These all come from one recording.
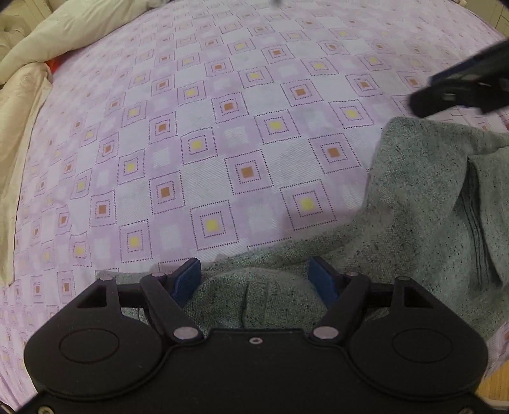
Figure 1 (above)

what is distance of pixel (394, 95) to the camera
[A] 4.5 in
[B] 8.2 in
B
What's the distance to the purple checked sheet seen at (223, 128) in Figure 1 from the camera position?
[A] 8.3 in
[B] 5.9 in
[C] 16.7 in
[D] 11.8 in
A
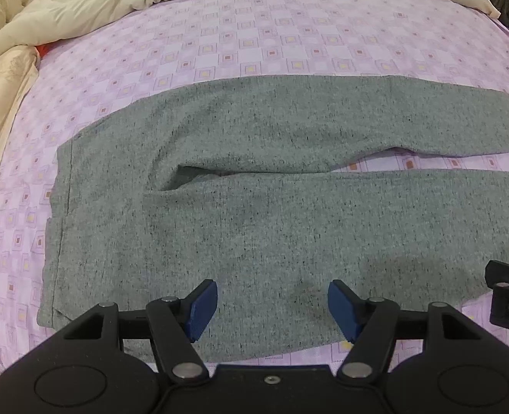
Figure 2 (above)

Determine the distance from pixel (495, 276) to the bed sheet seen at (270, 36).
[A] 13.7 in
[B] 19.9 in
B
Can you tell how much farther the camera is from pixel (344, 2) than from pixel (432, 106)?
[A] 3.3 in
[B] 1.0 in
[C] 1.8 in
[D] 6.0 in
D
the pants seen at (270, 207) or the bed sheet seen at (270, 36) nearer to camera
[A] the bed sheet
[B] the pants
B
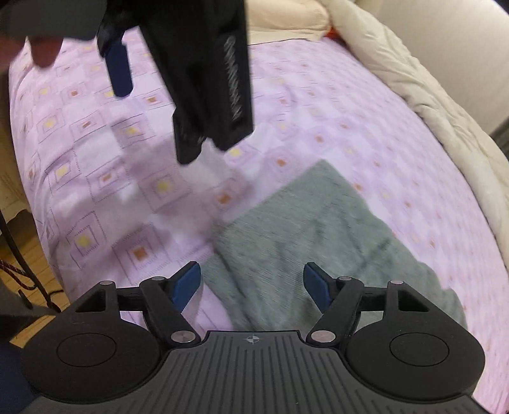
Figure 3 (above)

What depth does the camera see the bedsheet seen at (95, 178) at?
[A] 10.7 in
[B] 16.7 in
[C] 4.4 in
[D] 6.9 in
D
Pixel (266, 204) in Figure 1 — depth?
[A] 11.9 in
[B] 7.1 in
B
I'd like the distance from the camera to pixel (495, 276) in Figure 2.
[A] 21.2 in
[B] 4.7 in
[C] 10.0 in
B
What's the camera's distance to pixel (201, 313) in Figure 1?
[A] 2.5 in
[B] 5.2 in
B
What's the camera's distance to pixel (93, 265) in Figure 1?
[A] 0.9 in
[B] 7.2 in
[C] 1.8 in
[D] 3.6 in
B
